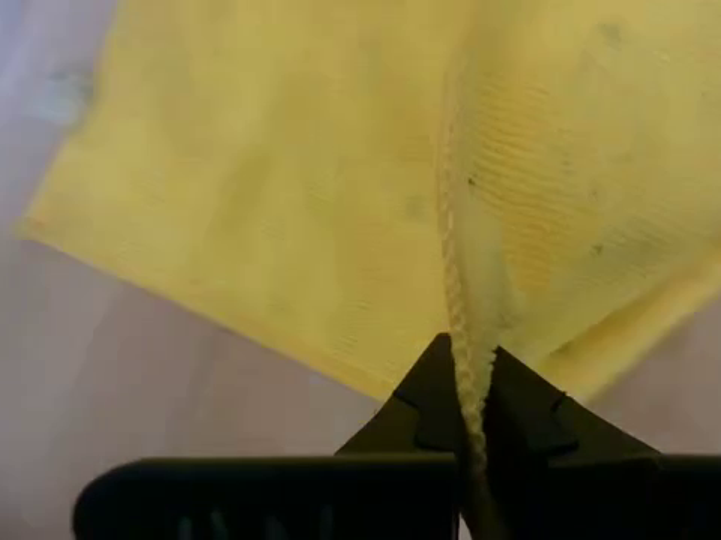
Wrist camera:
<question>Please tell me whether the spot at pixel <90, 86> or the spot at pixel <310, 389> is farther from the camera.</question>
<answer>spot at pixel <90, 86></answer>
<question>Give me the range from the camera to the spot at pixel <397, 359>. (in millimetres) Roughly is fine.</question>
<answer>161</answer>
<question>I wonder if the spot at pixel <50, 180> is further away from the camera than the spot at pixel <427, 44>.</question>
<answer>Yes.</answer>
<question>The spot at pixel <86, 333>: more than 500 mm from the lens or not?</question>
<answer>No.</answer>
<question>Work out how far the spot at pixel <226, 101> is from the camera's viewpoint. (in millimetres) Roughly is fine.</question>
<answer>189</answer>
